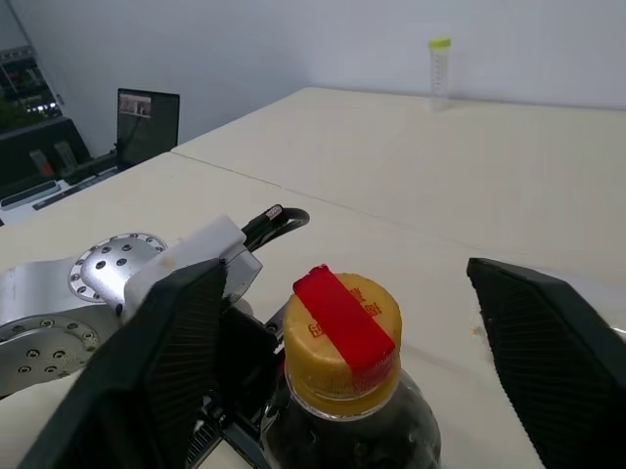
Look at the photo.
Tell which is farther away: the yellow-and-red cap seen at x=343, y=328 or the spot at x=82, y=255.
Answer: The spot at x=82, y=255.
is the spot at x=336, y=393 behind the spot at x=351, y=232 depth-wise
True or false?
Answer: False.
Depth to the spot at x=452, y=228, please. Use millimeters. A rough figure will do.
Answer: 390mm.
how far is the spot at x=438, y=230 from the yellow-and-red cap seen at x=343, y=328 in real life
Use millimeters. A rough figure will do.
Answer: 333mm.
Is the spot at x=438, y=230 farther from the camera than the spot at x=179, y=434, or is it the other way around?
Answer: The spot at x=438, y=230.
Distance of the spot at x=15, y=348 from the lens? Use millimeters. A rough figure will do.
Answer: 194mm.
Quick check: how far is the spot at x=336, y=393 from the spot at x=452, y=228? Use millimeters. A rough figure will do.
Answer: 339mm.
